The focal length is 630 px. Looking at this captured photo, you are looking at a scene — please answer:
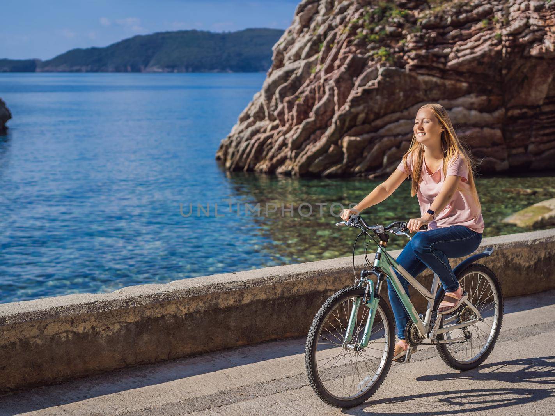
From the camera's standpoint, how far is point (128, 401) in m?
4.17

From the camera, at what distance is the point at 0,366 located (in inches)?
167

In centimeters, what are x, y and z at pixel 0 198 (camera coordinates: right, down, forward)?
(-1152, -39, 2613)

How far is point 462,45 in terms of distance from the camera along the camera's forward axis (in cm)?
2308

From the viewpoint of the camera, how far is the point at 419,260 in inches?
173

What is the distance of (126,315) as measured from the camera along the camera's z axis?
15.2 ft

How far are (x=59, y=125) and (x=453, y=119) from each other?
54.3m

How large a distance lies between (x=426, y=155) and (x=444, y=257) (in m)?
0.73

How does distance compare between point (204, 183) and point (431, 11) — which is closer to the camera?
point (431, 11)

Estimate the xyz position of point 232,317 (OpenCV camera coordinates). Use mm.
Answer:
(-359, 880, 5046)

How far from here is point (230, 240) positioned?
699 inches

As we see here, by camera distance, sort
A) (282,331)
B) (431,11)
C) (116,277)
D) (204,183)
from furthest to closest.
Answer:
(204,183) > (431,11) > (116,277) > (282,331)

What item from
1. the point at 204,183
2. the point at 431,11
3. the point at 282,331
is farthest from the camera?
the point at 204,183

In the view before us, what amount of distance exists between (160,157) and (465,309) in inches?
1455

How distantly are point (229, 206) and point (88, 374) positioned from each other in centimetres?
1820

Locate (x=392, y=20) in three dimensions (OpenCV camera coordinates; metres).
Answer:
(4.36, -7.12, 23.97)

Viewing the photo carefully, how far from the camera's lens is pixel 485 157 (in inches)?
953

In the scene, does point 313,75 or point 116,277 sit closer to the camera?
point 116,277

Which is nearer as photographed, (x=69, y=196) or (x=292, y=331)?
(x=292, y=331)

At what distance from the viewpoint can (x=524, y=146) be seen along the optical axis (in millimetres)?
24972

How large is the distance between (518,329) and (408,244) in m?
1.79

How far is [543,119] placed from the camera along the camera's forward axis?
24386mm

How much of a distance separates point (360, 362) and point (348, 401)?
18.1 inches
